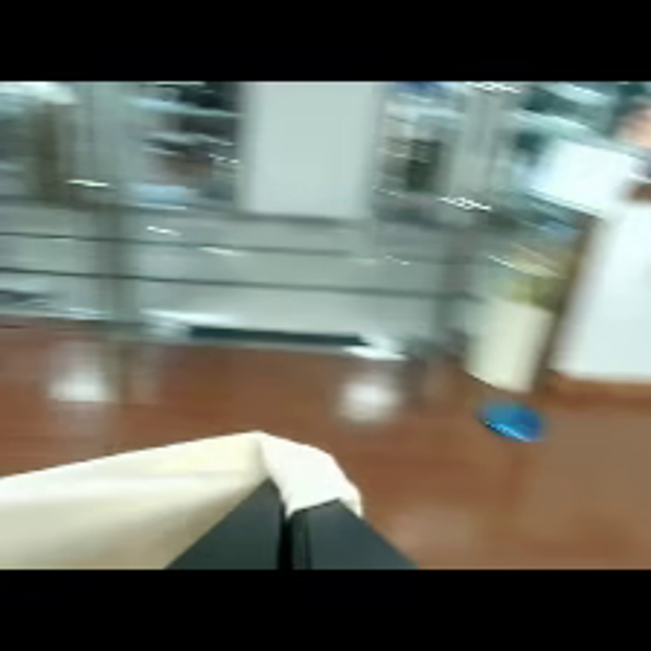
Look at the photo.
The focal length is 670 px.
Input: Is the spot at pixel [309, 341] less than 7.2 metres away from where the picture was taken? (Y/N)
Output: Y
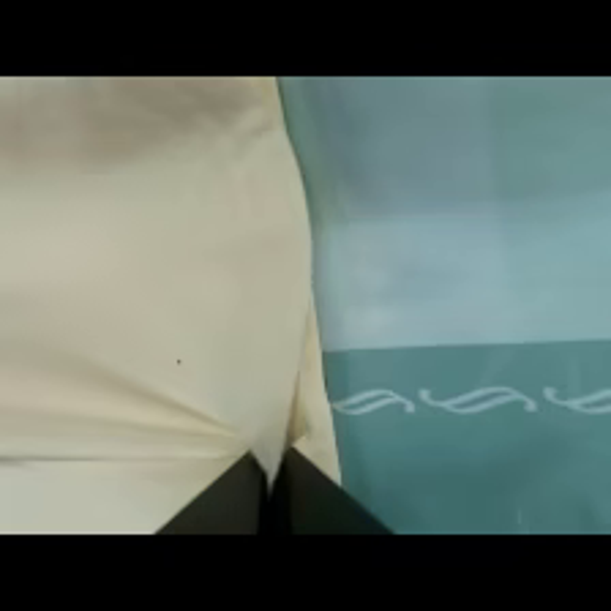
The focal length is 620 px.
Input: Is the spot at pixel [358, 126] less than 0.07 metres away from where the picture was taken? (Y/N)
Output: N
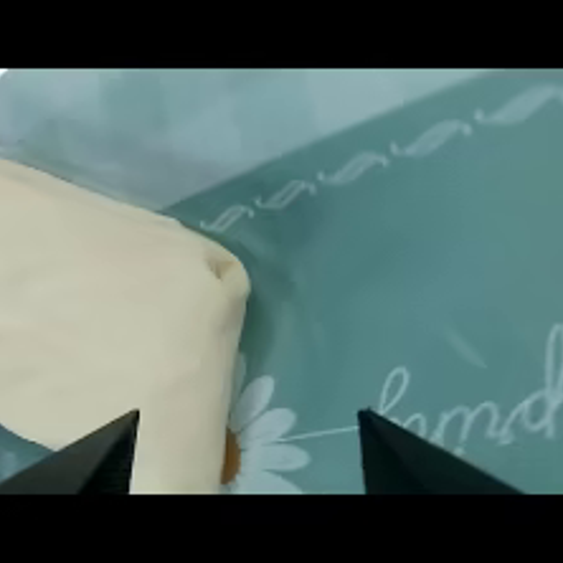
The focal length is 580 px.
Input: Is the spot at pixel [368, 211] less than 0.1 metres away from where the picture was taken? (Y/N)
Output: N
